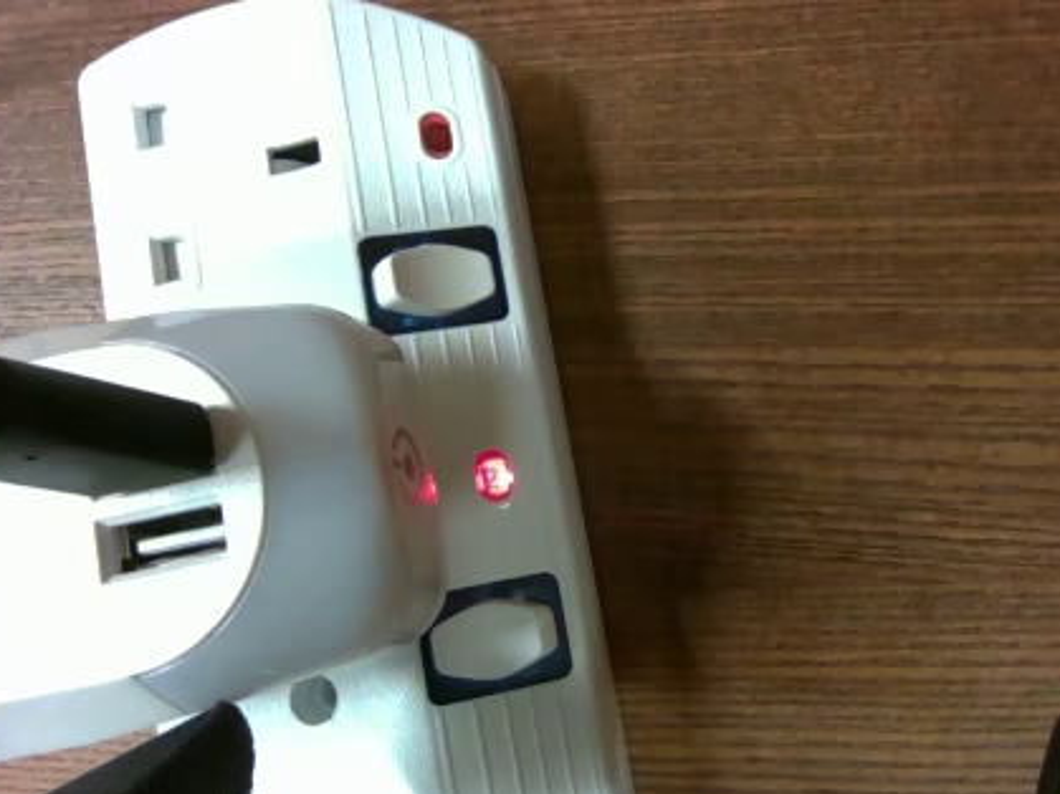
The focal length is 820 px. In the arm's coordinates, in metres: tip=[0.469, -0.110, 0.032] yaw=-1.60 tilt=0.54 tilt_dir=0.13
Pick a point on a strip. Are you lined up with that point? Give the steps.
Strip: at (519, 757)
Going straight down, the gripper lands at: (669, 690)
Gap right in the image ≈ -0.020 m
Gap up in the image ≈ -0.007 m
Image right, in the arm's axes = (cos(yaw), sin(yaw)) = (cos(-1.60), sin(-1.60)) = (-0.029, -1.000)
Image up, in the arm's axes = (-sin(yaw), cos(yaw)) = (1.000, -0.029)
Move = gap right × image right + gap up × image up = -0.020 × (-0.029, -1.000) + (-0.007) × (1.000, -0.029) = (-0.006, 0.020) m
Goal = tip + move = (0.469, -0.110) + (-0.006, 0.020) = (0.463, -0.090) m
Distance to move = √((-0.006)² + 0.020²) = 0.021 m
Lined up (within 0.02 m)? 0.021 ≥ 0.02, so no
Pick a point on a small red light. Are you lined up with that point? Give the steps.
Small red light: at (494, 474)
Going straight down, the gripper lands at: (669, 690)
Gap right in the image ≈ -0.025 m
Gap up in the image ≈ 0.033 m
Image right, in the arm's axes = (cos(yaw), sin(yaw)) = (cos(-1.60), sin(-1.60)) = (-0.029, -1.000)
Image up, in the arm's axes = (-sin(yaw), cos(yaw)) = (1.000, -0.029)
Move = gap right × image right + gap up × image up = -0.025 × (-0.029, -1.000) + 0.033 × (1.000, -0.029) = (0.034, 0.024) m
Goal = tip + move = (0.469, -0.110) + (0.034, 0.024) = (0.503, -0.086) m
Distance to move = √(0.034² + 0.024²) = 0.042 m
Lined up (within 0.02 m)? 0.042 ≥ 0.02, so no
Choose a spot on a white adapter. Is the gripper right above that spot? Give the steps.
White adapter: at (125, 547)
Going straight down, the gripper lands at: (669, 690)
Gap right in the image ≈ -0.056 m
Gap up in the image ≈ 0.022 m
Image right, in the arm's axes = (cos(yaw), sin(yaw)) = (cos(-1.60), sin(-1.60)) = (-0.029, -1.000)
Image up, in the arm's axes = (-sin(yaw), cos(yaw)) = (1.000, -0.029)
Move = gap right × image right + gap up × image up = -0.056 × (-0.029, -1.000) + 0.022 × (1.000, -0.029) = (0.024, 0.055) m
Goal = tip + move = (0.469, -0.110) + (0.024, 0.055) = (0.493, -0.055) m
Distance to move = √(0.024² + 0.055²) = 0.060 m
Lined up (within 0.02 m)? 0.060 ≥ 0.02, so no
